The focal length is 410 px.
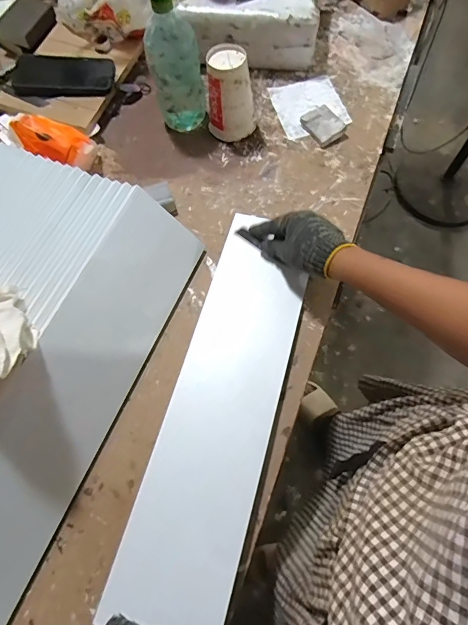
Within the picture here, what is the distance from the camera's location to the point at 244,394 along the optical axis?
535mm

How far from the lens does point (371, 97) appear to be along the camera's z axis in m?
0.73

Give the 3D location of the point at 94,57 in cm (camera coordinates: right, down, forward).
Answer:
(-25.3, -46.3, 76.5)

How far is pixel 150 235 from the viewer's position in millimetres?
586

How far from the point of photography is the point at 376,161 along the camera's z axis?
2.229 feet

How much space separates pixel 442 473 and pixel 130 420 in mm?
383

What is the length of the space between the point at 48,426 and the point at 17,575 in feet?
0.65

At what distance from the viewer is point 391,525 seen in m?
0.30

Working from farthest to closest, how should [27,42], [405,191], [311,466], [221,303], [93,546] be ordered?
[405,191]
[311,466]
[27,42]
[221,303]
[93,546]

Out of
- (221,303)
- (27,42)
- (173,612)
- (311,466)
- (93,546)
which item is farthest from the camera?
(311,466)

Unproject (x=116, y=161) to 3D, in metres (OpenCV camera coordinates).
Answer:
(-0.201, -0.260, 0.722)

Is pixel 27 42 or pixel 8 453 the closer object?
pixel 8 453

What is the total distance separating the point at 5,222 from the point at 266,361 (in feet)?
1.28

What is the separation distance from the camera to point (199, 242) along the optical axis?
2.069 ft

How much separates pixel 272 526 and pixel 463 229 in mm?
1251

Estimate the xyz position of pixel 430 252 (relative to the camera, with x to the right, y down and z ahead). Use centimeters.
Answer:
(74.1, -22.5, 151.5)

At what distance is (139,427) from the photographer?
0.54 meters

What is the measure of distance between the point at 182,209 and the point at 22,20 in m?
0.52

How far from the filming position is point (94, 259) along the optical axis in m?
0.54

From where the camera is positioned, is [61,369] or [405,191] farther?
[405,191]

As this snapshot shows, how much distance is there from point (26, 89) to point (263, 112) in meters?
0.42

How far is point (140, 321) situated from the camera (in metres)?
0.57

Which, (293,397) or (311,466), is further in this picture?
(311,466)
